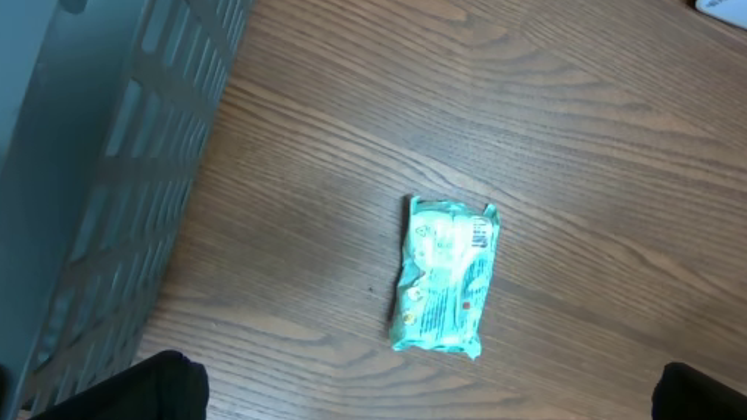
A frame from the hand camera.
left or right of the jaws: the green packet right
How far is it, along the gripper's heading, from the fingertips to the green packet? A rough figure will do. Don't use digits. two hundred fifty-five millimetres
